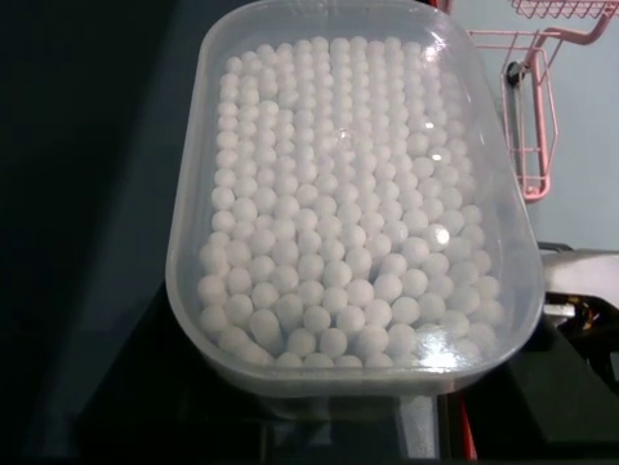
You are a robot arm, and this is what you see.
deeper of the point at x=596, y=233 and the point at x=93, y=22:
point at x=596, y=233
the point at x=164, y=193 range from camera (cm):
18
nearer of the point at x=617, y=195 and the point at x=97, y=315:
point at x=97, y=315
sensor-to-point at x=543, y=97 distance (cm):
130
